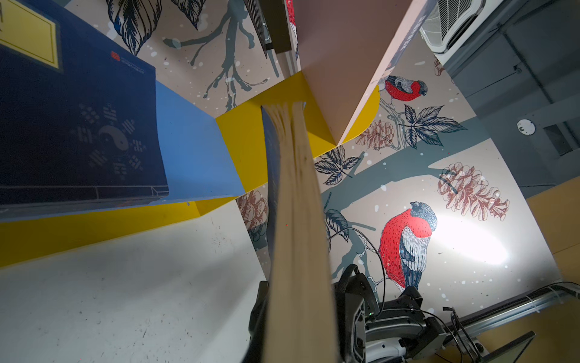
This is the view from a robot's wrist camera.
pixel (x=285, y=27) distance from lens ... 39.1 centimeters.
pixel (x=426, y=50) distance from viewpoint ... 79.3 centimeters.
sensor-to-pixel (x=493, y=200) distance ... 70.4 centimeters.
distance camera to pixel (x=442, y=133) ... 74.5 centimeters.
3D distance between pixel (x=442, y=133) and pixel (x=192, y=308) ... 90.9 centimeters.
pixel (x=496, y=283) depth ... 70.3 centimeters.
